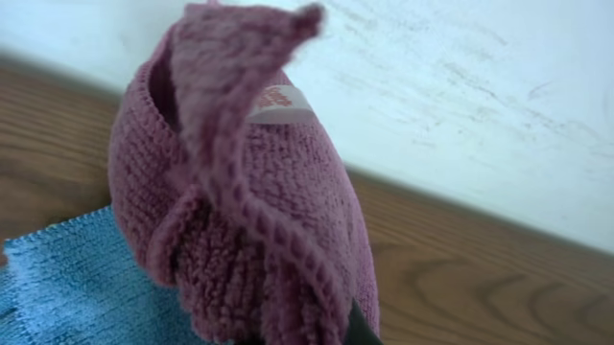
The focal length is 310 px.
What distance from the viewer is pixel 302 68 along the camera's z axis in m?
0.274

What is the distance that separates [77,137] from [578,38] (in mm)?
397

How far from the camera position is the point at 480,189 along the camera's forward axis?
418mm

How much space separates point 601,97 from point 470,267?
0.226 meters

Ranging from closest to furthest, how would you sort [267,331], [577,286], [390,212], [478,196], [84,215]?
[267,331]
[84,215]
[390,212]
[478,196]
[577,286]

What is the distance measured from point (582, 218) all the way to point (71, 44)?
0.667 metres

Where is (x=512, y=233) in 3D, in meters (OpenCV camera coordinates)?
(0.297, 0.088, 0.451)

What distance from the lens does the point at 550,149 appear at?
0.337m

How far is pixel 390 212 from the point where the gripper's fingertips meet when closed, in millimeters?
288

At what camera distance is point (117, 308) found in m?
0.223

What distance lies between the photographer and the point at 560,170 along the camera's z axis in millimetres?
367

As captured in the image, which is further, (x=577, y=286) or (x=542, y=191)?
(x=577, y=286)

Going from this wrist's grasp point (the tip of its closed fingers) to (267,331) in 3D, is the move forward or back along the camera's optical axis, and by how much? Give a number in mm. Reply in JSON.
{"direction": "back", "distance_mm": 36}

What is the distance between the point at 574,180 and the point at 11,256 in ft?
1.826

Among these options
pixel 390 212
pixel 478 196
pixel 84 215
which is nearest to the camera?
pixel 84 215

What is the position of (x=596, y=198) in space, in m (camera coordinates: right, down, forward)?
(0.384, 0.035, 0.413)

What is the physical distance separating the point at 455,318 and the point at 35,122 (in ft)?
1.462

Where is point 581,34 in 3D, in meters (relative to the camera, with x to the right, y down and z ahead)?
(0.200, -0.102, 0.227)

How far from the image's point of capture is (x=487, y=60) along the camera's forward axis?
252 millimetres

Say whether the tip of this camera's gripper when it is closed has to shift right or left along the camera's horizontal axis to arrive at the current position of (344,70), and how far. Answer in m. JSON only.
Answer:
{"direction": "right", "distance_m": 0.032}

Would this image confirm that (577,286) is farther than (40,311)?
Yes

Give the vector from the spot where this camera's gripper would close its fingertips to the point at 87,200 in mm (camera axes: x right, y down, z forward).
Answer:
(-170, -12, 143)

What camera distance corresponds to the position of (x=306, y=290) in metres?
0.071

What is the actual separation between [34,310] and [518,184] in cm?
50.0

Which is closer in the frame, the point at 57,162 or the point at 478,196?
the point at 57,162

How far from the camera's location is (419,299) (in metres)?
0.338

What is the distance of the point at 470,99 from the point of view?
0.288 metres
